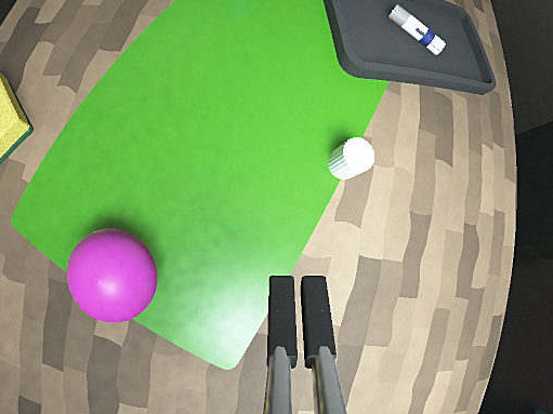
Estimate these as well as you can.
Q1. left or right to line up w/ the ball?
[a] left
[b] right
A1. a

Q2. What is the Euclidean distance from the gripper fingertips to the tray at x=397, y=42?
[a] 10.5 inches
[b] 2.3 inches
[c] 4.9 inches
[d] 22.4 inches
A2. a

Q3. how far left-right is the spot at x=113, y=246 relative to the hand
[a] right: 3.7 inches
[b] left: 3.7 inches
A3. b

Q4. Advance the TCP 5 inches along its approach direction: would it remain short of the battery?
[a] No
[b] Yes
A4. b

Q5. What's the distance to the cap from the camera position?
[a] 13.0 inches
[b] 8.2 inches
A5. b

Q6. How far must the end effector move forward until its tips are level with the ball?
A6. 0.6 inches

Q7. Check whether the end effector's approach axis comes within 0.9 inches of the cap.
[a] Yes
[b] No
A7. b

